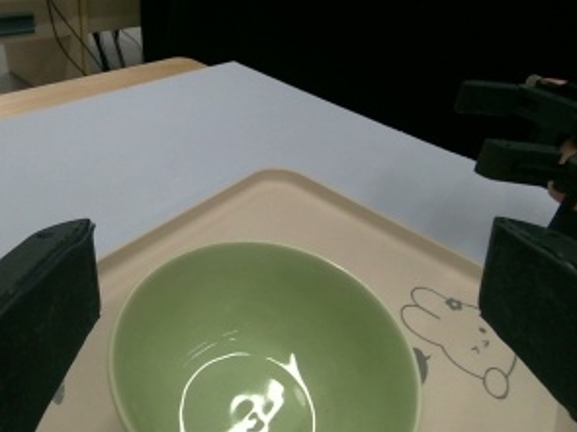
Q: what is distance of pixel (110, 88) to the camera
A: Roughly 49.6 cm.
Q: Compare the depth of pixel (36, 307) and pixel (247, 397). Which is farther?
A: Pixel (247, 397).
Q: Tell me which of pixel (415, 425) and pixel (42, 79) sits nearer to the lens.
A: Pixel (415, 425).
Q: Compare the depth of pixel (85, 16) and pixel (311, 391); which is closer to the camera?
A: Pixel (311, 391).
